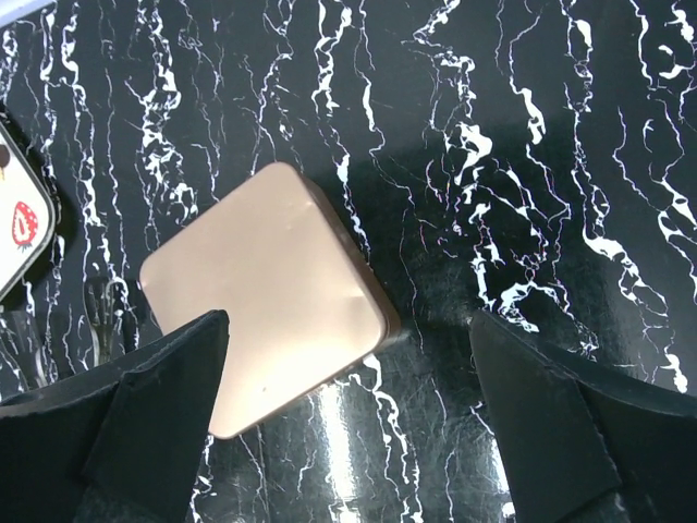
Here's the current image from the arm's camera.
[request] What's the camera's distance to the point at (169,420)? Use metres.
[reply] 0.101 metres
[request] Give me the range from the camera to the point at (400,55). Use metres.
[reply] 0.414 metres
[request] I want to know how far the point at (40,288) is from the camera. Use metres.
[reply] 0.521 metres
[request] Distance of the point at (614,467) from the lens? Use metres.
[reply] 0.067 metres
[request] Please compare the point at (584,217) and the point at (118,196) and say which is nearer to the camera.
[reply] The point at (584,217)
